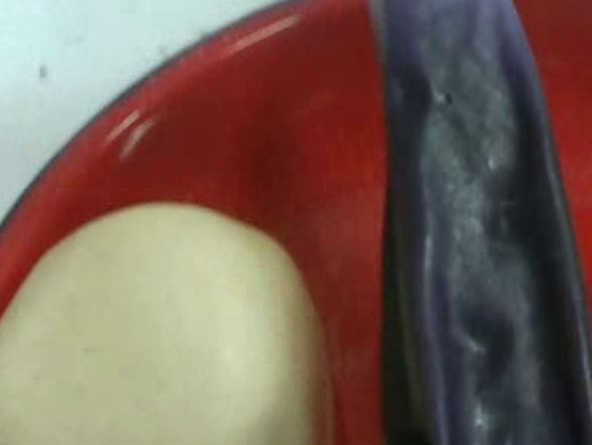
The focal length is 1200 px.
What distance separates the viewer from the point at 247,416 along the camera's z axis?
215mm

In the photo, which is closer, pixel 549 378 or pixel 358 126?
pixel 549 378

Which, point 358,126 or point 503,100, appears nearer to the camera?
point 503,100

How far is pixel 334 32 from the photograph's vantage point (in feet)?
0.956

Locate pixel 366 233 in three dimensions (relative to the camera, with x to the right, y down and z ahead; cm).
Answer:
(1.7, 0.3, 29.6)

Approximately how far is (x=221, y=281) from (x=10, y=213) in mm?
68

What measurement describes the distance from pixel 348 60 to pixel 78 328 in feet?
0.355

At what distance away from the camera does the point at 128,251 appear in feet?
0.751

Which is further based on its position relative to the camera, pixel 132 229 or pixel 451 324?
pixel 132 229

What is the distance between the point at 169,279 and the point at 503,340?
79 mm

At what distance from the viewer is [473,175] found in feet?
0.571

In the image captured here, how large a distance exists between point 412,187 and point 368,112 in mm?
131

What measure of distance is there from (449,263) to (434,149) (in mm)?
18

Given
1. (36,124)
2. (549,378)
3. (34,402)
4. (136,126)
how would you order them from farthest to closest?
(36,124), (136,126), (34,402), (549,378)

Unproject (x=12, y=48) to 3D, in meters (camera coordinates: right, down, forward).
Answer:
(-0.077, -0.047, 0.333)

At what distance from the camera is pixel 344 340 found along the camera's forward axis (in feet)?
0.932

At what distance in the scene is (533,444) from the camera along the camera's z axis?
16.0 cm

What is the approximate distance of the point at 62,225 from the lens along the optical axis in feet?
0.889

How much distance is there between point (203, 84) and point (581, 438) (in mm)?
153

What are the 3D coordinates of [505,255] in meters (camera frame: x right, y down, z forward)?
(0.030, 0.005, 0.170)

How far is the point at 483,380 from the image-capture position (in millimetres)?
163

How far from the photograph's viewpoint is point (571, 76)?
0.966 feet

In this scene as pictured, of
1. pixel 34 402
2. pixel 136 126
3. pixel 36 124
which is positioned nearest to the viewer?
pixel 34 402
